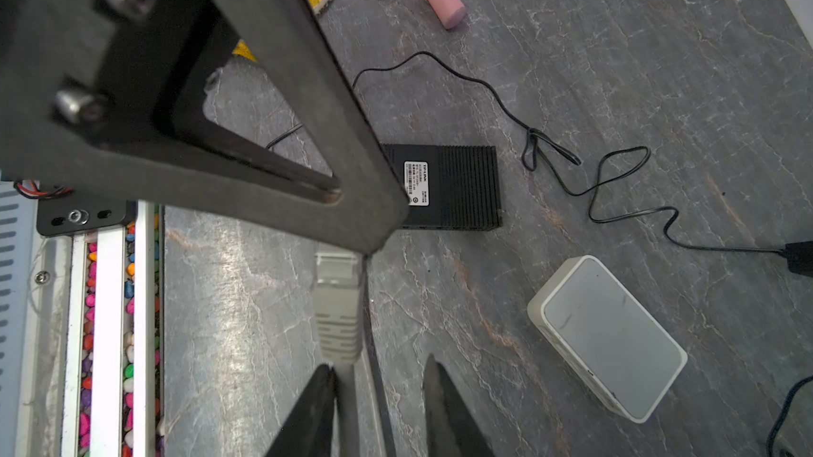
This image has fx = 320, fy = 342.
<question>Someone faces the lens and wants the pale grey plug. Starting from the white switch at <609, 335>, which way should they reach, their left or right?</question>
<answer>right</answer>
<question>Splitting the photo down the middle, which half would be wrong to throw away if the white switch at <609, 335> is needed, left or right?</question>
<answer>right</answer>
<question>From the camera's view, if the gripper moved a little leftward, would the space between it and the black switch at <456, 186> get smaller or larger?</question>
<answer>larger</answer>
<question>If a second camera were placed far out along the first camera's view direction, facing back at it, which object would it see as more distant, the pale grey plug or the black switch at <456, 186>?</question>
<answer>the pale grey plug</answer>
